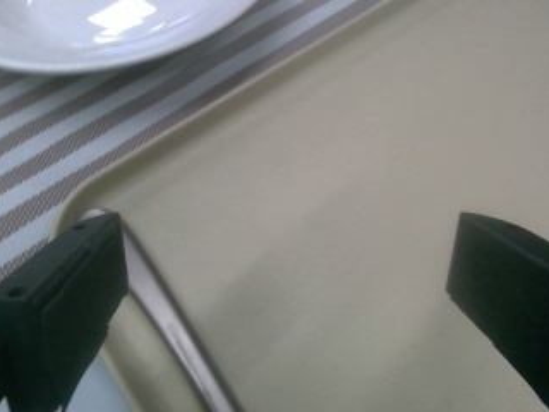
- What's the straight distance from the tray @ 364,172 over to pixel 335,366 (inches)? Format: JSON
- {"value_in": 3.5}
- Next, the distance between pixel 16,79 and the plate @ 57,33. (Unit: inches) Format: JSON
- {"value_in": 1.5}
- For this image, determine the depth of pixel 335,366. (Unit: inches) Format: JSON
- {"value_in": 5.6}
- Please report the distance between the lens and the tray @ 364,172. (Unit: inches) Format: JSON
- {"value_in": 7.1}
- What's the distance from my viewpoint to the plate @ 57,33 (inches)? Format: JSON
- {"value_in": 8.5}
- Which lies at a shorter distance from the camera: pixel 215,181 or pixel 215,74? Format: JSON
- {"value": "pixel 215,181"}
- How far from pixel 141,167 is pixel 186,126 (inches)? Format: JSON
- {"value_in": 1.1}
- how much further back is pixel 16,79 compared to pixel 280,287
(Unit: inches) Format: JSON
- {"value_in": 1.9}
